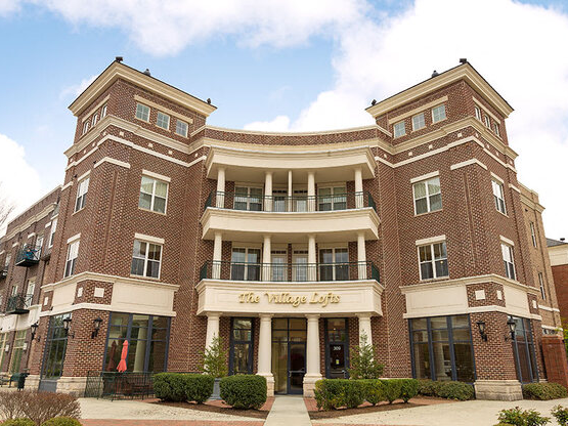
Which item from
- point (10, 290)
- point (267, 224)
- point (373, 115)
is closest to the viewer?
point (267, 224)

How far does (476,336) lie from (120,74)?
21451 millimetres

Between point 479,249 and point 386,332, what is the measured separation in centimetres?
580

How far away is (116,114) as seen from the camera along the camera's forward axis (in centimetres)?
2308

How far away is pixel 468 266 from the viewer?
20.8 meters

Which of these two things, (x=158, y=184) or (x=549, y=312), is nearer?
(x=158, y=184)

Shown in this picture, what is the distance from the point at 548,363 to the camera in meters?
22.1

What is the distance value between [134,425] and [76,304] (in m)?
10.7

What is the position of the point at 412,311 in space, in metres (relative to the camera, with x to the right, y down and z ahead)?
(6.39, 4.89, 22.22)

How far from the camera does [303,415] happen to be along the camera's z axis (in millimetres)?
13602

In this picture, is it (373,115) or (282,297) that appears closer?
(282,297)

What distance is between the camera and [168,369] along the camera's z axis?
70.4 feet

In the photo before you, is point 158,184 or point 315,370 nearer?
point 315,370

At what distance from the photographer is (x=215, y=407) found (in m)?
15.3

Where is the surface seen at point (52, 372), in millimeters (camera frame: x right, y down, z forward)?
(-10479, 7212, 20565)

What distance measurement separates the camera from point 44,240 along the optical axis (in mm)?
32163

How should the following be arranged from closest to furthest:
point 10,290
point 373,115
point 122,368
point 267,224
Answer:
point 122,368, point 267,224, point 373,115, point 10,290

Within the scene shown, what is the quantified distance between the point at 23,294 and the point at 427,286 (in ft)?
91.0

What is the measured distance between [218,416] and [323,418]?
3064 mm

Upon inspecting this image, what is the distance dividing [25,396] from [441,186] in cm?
1978

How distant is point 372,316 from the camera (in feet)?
70.5

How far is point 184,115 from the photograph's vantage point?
25.7 meters

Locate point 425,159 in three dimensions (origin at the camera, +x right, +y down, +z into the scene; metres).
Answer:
(7.56, -2.87, 23.97)
